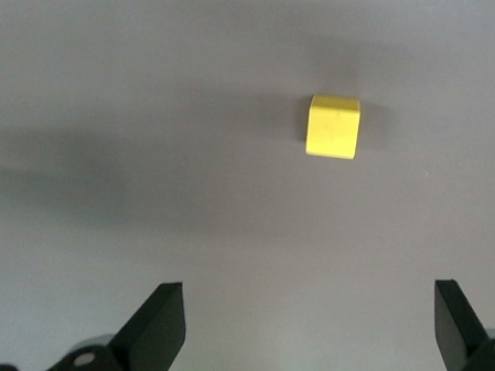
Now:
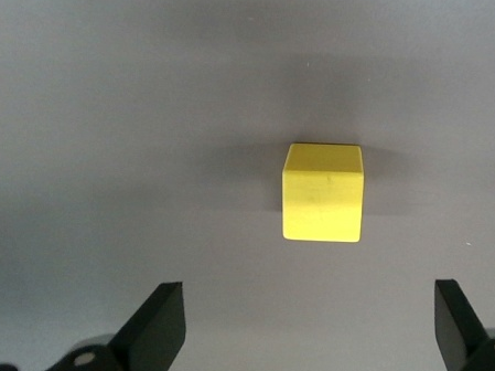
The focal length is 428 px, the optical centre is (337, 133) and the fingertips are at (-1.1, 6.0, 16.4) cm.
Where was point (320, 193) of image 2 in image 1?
[332, 123]
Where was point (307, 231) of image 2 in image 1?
[320, 148]
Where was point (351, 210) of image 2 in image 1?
[350, 137]
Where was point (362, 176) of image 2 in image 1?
[360, 114]
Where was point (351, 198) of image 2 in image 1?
[351, 129]
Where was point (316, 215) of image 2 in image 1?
[328, 138]
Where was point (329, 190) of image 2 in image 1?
[337, 122]
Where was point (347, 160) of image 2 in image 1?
[351, 104]
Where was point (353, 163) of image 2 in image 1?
[354, 106]
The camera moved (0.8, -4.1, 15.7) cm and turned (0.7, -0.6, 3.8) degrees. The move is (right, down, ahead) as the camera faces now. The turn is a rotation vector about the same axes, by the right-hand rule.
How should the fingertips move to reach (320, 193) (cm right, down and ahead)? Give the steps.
In image 1: (332, 123)
Lens distortion: small
With the camera's turn undone = (332, 123) rotated by (-0.7, 0.6, -3.8) degrees = (336, 128)
Parallax in y = 128 − 193 = -65 px
Pixels from centre = 128 − 133 = -5 px
Depth = (focal length × move down − pixels from centre × move ahead) ÷ parallax = (428 × (-4.1) − (-5) × 15.7) ÷ (-65) = (-1754.8 − (-78.5)) ÷ (-65) = -1676.3 ÷ (-65) = 25.8 cm
Right of the camera = (x − centre x) × depth ÷ focal length = (320 − 337) × 25.8 ÷ 428 = -1.0 cm
Down from the camera = (y − centre y) × depth ÷ focal length = (193 − 133) × 25.8 ÷ 428 = 3.6 cm
Offset = (right, down, depth) − fingertips = (-1.0, 3.6, 25.8) − (-1.1, 6.0, 16.4) = (0.1, -2.4, 9.4) cm
Is that point where the fingertips would close? no
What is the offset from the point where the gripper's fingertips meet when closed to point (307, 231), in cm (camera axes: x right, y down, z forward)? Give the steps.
In image 1: (320, 148)
Lens distortion: small
With the camera's turn undone = (320, 148) rotated by (-0.7, 0.6, -3.8) degrees = (326, 154)
Parallax in y = 154 − 231 = -77 px
Pixels from centre = 154 − 133 = 21 px
Depth = (focal length × move down − pixels from centre × move ahead) ÷ parallax = (428 × (-4.1) − 21 × 15.7) ÷ (-77) = (-1754.8 − 329.7) ÷ (-77) = -2084.5 ÷ (-77) = 27.1 cm
Right of the camera = (x − centre x) × depth ÷ focal length = (307 − 337) × 27.1 ÷ 428 = -1.9 cm
Down from the camera = (y − centre y) × depth ÷ focal length = (231 − 133) × 27.1 ÷ 428 = 6.2 cm
Offset = (right, down, depth) − fingertips = (-1.9, 6.2, 27.1) − (-1.1, 6.0, 16.4) = (-0.8, 0.2, 10.7) cm
Is that point where the fingertips would close? no
